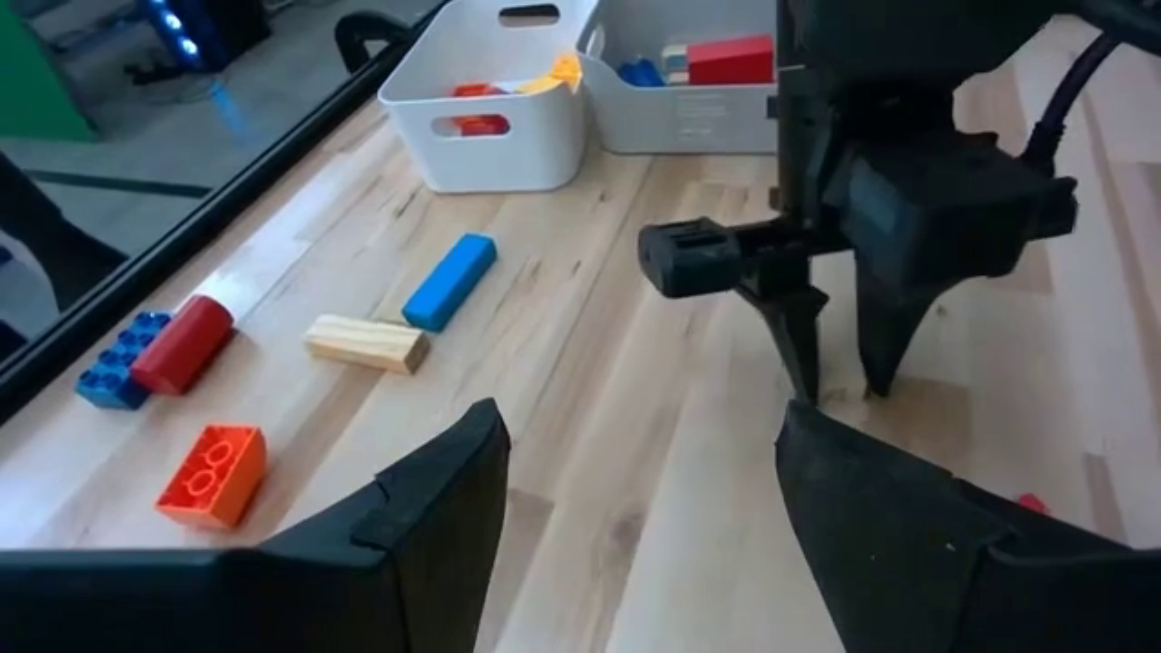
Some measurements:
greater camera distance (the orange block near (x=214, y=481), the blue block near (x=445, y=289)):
blue block
